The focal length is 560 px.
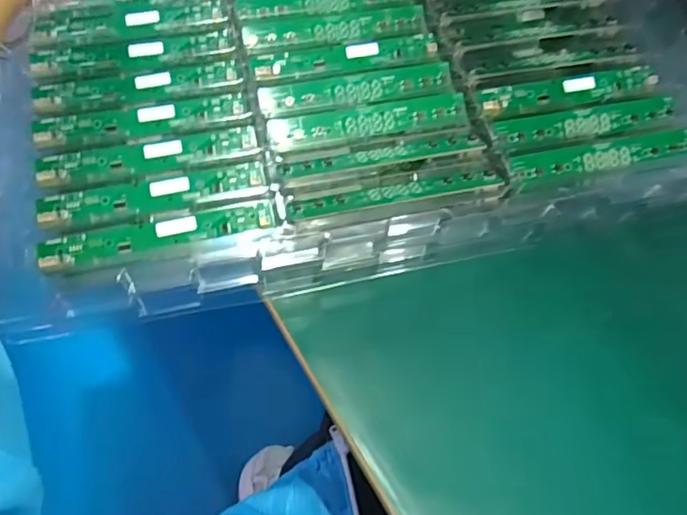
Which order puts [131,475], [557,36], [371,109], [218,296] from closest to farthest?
[218,296], [371,109], [557,36], [131,475]

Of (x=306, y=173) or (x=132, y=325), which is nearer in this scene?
(x=306, y=173)

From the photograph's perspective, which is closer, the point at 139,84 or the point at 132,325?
the point at 139,84

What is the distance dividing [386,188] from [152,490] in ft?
3.065

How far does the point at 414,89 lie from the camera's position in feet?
1.677

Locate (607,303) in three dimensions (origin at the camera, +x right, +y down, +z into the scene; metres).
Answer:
(0.227, 0.039, 0.514)

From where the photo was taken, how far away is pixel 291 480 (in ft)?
1.881

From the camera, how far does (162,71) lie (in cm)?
48.4

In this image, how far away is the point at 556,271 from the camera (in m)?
0.526

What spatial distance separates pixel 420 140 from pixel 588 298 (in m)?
0.203

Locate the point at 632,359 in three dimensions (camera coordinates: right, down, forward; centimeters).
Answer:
(23.9, 8.5, 49.6)

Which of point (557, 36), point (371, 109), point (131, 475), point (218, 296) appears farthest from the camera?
point (131, 475)

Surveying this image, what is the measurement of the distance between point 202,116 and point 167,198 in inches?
3.36

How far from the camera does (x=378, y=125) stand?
1.609 ft

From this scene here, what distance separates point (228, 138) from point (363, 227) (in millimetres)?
136

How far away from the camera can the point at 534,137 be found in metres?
0.502

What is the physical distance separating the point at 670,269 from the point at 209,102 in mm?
432

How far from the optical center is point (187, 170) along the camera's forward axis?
44.5 cm

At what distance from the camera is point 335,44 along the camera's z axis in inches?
20.75

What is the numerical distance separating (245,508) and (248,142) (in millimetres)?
350

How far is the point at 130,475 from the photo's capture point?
1103mm

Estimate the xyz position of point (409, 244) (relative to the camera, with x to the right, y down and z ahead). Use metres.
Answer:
(0.053, -0.012, 0.474)

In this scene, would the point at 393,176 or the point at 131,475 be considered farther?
the point at 131,475
